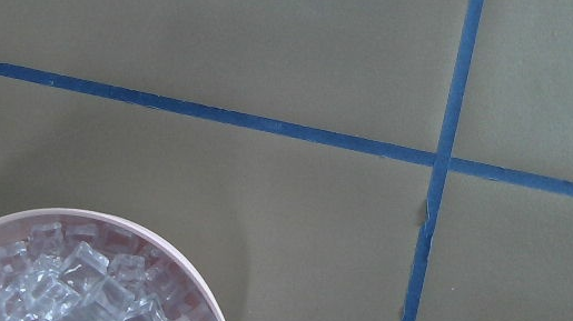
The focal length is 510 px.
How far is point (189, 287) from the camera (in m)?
0.33
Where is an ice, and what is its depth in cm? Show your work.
Pixel: (85, 269)
Edge pixels: (67, 256), (99, 280)
Span in the image = sqrt((99 - 67)^2 + (280 - 256)^2) = 40 px
Physical span: about 2.5 cm
Distance = focal length * physical span / span in the image = 510 * 2.5 / 40 = 31.9 cm
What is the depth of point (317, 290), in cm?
37.0
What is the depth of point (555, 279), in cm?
36.2
